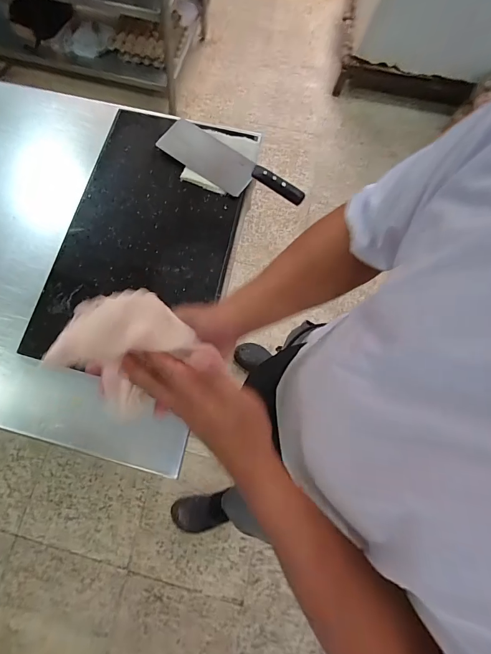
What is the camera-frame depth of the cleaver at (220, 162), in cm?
71.3
